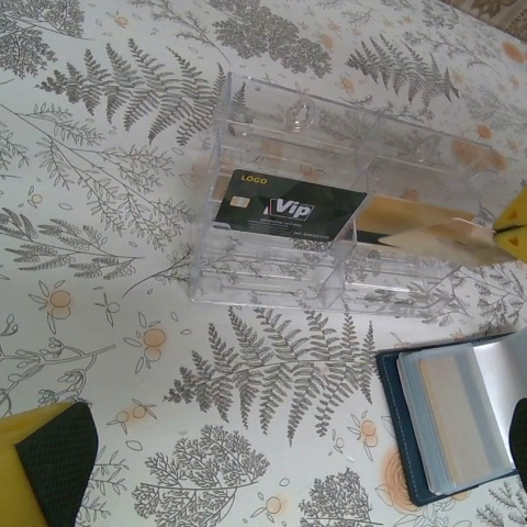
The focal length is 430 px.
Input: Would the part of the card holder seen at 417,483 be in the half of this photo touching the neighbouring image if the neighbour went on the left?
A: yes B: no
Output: B
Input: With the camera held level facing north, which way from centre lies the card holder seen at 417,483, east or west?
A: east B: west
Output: A
